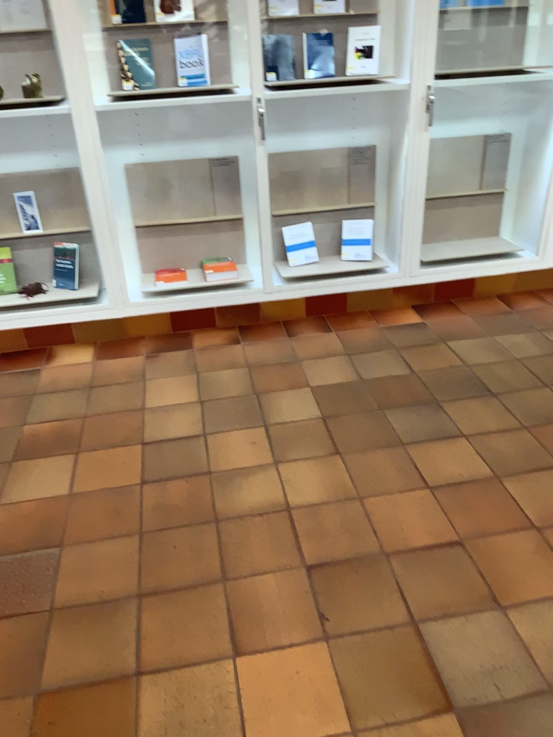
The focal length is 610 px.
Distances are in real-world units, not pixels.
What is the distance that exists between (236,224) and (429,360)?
140cm

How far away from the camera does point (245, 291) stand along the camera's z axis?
133 inches

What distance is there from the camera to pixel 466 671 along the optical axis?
1.51 metres

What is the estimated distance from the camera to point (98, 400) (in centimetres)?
269

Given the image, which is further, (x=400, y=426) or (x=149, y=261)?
(x=149, y=261)

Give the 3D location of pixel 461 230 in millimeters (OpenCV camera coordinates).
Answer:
(1124, -789, 3709)

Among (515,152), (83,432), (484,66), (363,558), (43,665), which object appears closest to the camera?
(43,665)

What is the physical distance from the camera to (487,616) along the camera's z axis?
5.41 ft

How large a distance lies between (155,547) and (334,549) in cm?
56

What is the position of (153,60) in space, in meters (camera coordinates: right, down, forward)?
(-0.59, -1.46, 2.97)

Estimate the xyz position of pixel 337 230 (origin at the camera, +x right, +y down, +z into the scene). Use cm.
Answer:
(36, -76, 360)

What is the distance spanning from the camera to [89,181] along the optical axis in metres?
2.92

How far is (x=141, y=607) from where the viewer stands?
1.72 metres

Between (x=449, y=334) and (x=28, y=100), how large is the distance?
2.36 m

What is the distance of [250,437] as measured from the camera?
241 cm

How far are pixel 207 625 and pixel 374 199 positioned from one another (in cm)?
260

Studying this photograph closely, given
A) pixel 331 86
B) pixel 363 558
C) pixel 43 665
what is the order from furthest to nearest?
1. pixel 331 86
2. pixel 363 558
3. pixel 43 665

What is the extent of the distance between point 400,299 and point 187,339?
3.99 ft

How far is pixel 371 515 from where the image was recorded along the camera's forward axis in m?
2.00

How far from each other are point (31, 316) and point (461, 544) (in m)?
2.41

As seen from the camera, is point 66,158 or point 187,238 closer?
point 66,158

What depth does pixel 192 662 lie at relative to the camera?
5.15 ft

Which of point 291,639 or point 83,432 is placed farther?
point 83,432
